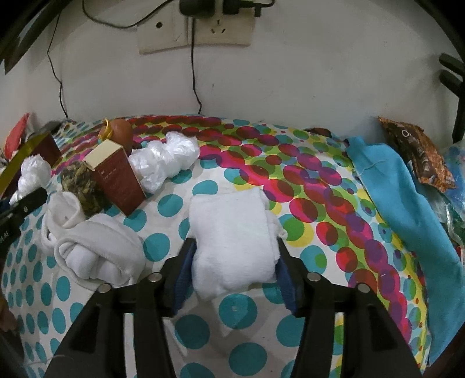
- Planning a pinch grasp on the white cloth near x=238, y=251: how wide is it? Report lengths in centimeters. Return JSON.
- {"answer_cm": 4.6}
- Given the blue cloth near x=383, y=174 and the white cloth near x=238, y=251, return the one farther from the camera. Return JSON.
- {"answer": "blue cloth"}
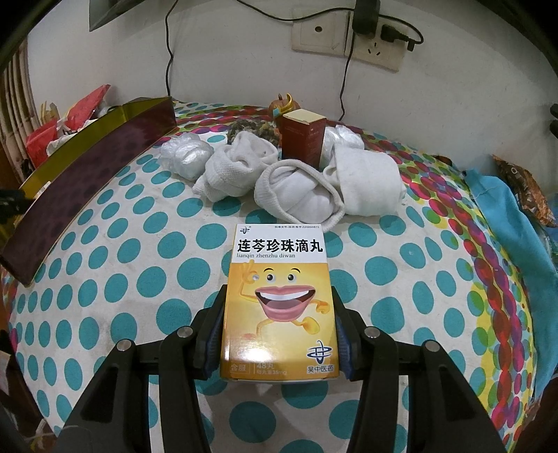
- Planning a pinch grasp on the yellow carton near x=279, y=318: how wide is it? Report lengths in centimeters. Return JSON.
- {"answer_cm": 5.0}
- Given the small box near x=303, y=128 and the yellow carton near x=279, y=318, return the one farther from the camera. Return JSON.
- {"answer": "small box"}
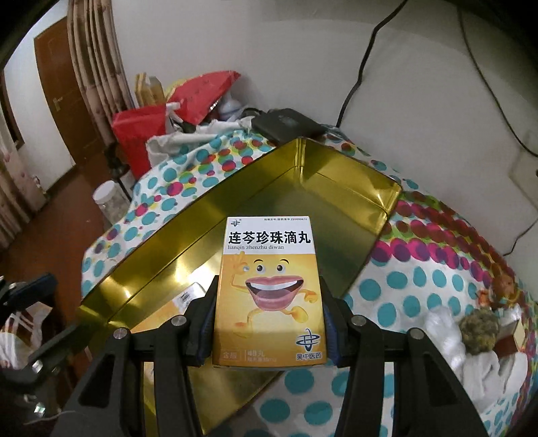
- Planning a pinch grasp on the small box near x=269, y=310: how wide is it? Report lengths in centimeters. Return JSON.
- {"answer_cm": 5.0}
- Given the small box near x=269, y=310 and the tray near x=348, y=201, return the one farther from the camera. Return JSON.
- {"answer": "tray"}
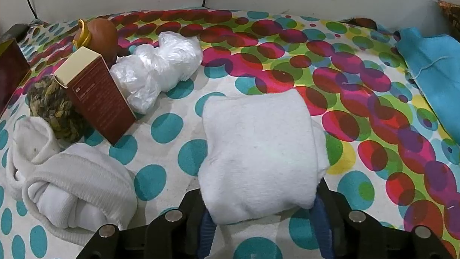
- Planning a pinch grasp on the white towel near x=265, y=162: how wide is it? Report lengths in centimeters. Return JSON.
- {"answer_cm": 5.4}
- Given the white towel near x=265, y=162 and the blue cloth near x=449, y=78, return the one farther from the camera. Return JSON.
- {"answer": "blue cloth"}
